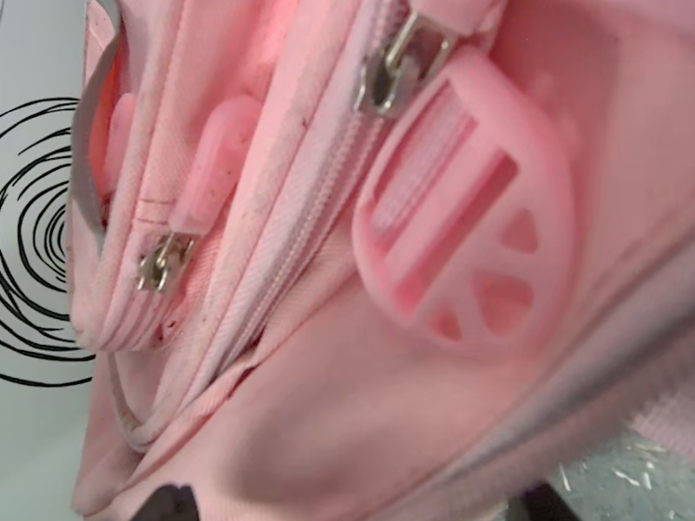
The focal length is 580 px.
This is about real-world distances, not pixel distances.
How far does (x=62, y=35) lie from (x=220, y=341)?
668 millimetres

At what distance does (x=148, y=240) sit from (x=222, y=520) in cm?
6.3

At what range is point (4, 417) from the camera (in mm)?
686

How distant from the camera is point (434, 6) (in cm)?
6.8

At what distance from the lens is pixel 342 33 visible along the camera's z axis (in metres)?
0.082

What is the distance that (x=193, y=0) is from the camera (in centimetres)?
11.9

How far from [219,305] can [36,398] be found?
67.9 cm

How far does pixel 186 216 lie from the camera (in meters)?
0.142

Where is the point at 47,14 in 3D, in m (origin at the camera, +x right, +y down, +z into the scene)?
(-0.348, -0.269, 0.646)

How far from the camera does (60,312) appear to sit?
2.292 ft

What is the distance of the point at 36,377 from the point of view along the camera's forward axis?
2.286 ft

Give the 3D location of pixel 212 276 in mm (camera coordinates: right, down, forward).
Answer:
(-30, 3, 133)

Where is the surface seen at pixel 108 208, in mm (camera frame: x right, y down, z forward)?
(-63, -13, 153)

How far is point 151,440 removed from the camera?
5.80 inches

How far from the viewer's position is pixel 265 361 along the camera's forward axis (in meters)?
0.120
